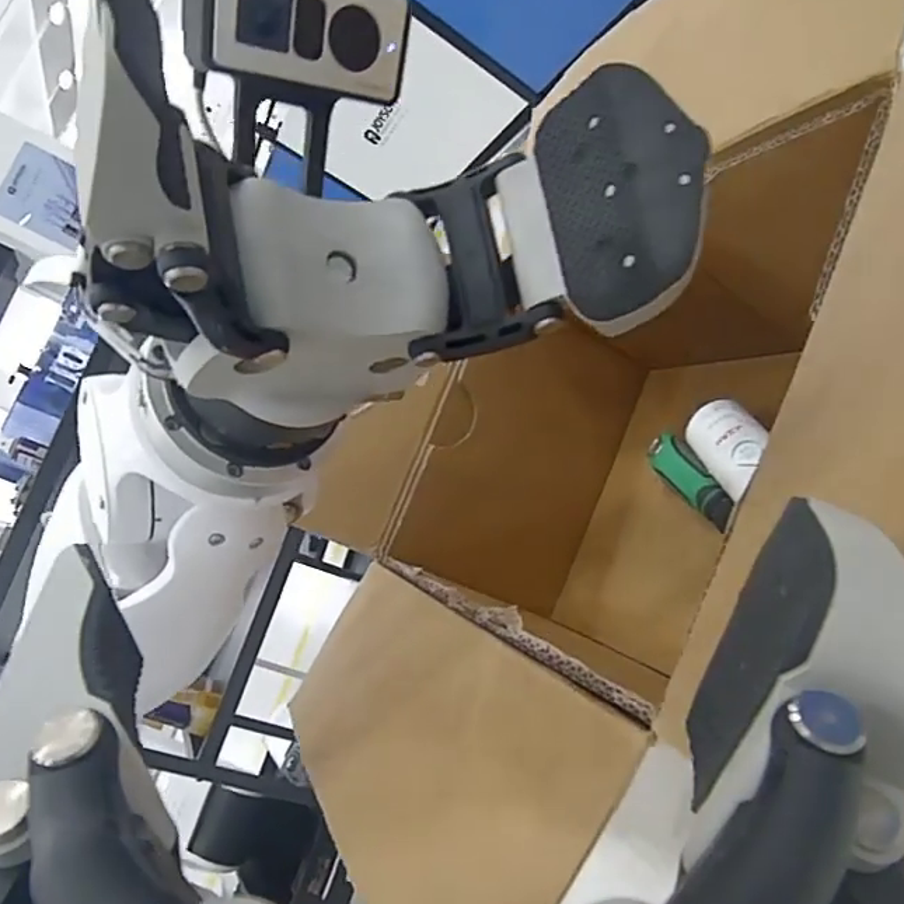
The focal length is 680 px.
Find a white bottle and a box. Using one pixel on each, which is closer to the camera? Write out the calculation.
White bottle: pixel (725, 439), depth ≈ 39.1 cm
Box: pixel (600, 614), depth ≈ 49.8 cm
Comparison: 39.1 < 49.8
Closer to the camera: white bottle
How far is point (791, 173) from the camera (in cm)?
28.5
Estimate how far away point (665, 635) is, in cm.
43.6
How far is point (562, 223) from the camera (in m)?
0.17
